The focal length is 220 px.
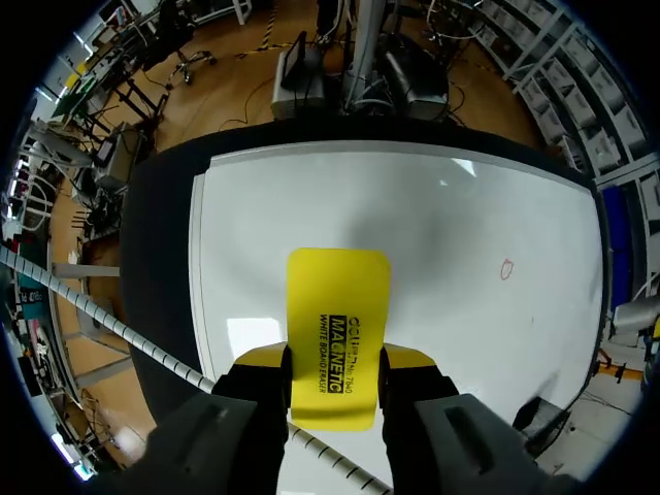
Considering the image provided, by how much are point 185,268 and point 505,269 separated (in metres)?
0.395

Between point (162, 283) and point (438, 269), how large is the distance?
0.329 meters

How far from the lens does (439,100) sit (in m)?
0.717

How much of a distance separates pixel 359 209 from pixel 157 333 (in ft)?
0.990

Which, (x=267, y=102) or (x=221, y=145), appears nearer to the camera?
(x=221, y=145)

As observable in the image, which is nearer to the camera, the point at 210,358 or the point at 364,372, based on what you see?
the point at 364,372

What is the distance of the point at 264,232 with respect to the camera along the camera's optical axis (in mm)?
214

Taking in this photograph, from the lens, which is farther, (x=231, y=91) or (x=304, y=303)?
(x=231, y=91)

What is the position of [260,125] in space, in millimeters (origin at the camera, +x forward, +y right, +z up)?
(233, -96, 163)

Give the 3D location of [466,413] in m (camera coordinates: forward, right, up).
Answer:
(0.041, 0.038, -0.047)

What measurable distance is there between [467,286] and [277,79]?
3.404ft

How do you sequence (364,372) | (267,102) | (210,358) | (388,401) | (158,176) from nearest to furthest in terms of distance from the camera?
(388,401) → (364,372) → (210,358) → (158,176) → (267,102)

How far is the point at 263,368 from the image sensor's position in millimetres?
74

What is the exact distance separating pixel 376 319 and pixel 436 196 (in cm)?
18.6

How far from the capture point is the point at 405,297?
0.694 ft

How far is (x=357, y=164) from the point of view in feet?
0.731

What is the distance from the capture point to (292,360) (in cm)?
9.1

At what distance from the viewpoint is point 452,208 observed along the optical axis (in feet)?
0.725

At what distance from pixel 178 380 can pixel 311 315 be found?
264mm

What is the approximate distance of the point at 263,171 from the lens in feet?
0.721

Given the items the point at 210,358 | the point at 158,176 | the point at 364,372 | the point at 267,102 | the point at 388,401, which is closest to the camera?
the point at 388,401

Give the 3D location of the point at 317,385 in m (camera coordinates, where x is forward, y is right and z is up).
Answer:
(0.090, -0.009, -0.064)

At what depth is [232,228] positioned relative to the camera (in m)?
0.214
